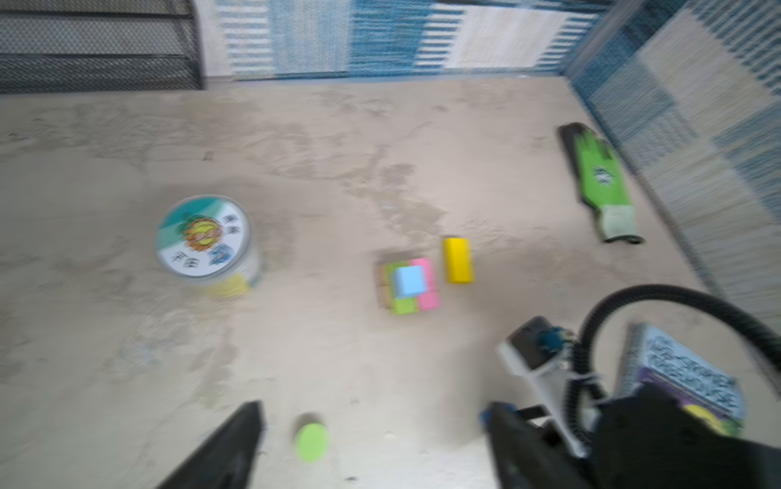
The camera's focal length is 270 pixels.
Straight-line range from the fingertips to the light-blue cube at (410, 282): 222 mm.
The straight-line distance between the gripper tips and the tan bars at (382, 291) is 256 mm.
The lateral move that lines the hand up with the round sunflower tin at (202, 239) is 159 mm left.
